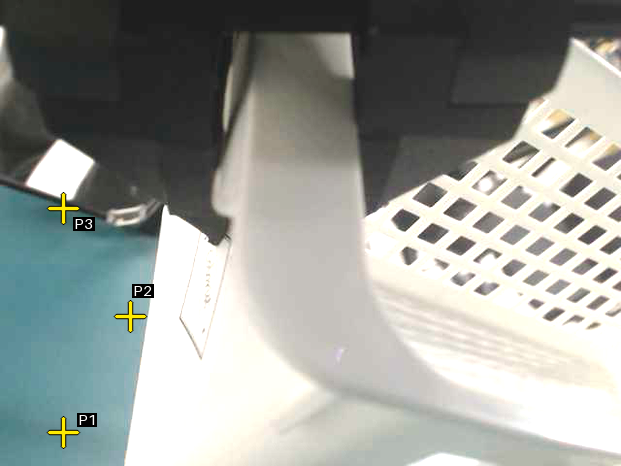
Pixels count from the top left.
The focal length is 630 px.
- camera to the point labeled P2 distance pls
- 61.0 centimeters.
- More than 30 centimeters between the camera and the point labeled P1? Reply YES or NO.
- YES.
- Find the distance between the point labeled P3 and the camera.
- 62.1 centimeters.
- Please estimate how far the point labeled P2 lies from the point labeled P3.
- 12.6 centimeters.
